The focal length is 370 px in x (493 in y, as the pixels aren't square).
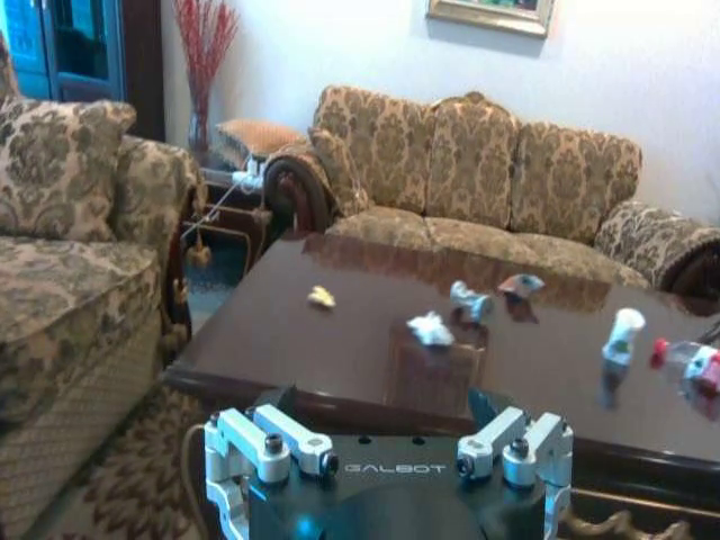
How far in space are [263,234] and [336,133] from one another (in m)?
0.717

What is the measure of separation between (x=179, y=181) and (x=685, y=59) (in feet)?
9.768

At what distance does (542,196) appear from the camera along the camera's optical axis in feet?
7.224

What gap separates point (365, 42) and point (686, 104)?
2.116 metres

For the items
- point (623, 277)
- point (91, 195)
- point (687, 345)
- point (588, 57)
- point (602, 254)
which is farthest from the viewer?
point (588, 57)

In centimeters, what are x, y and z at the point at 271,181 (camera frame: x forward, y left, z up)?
(174.2, 45.2, 32.4)

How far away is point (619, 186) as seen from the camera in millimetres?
2178

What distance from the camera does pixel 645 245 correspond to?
72.44 inches

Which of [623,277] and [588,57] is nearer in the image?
[623,277]

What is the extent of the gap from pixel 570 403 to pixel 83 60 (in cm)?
281.1

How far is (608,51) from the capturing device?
2.334 m

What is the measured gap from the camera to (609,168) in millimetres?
2172

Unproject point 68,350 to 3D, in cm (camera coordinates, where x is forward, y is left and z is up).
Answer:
(84.1, 69.6, -13.8)

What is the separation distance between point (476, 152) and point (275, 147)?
1207 mm

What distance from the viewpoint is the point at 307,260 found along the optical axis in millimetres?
1098

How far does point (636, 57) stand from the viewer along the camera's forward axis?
2328 mm

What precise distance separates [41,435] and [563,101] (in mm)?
2839

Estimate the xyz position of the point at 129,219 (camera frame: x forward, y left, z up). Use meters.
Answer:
(1.223, 0.799, 0.131)

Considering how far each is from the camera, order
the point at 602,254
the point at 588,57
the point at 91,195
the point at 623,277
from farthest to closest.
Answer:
the point at 588,57
the point at 602,254
the point at 623,277
the point at 91,195

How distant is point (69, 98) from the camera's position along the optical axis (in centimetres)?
220.5

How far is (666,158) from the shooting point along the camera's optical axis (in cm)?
243.8

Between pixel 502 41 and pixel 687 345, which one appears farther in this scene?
pixel 502 41

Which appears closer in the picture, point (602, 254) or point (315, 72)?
point (602, 254)
